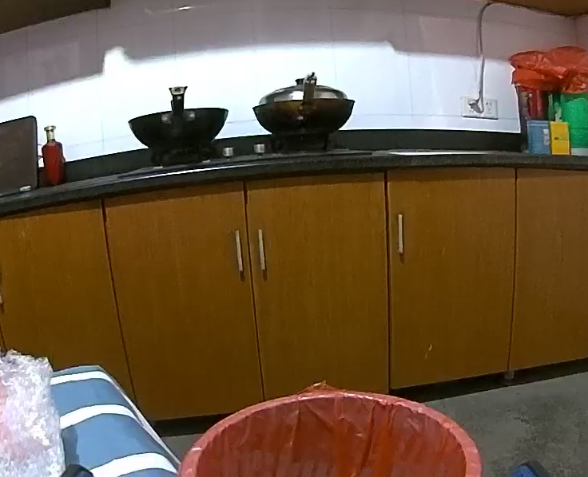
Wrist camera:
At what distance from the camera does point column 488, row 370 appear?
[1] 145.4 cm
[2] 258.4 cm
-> 1
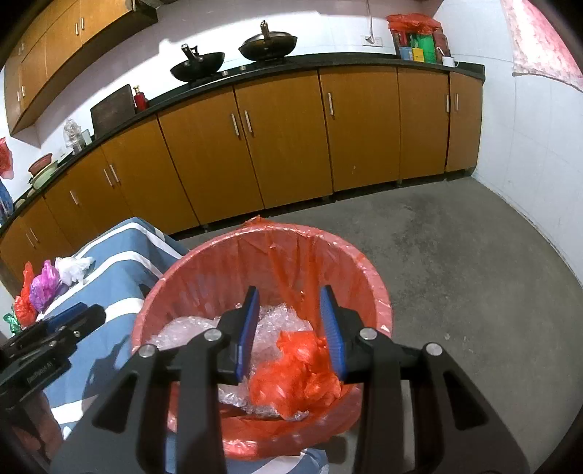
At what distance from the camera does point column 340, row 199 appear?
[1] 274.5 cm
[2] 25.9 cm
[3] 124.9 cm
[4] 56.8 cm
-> 3
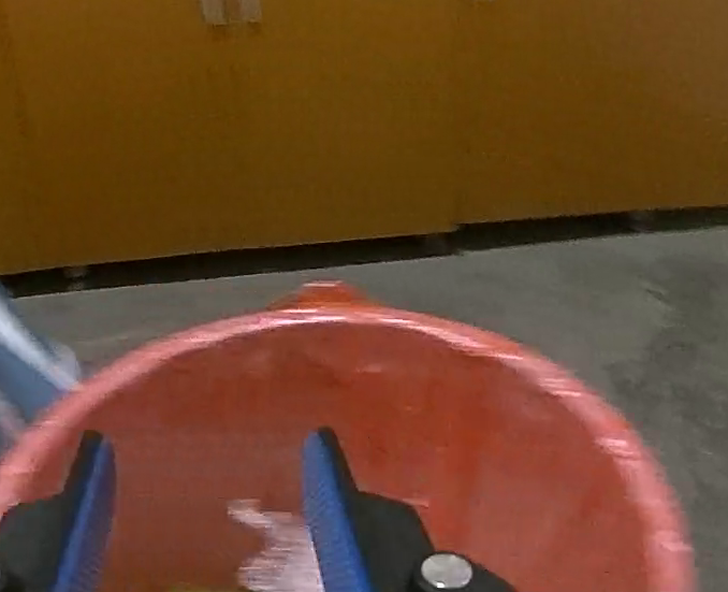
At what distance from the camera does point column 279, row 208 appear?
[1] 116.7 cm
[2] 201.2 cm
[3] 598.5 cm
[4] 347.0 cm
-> 1
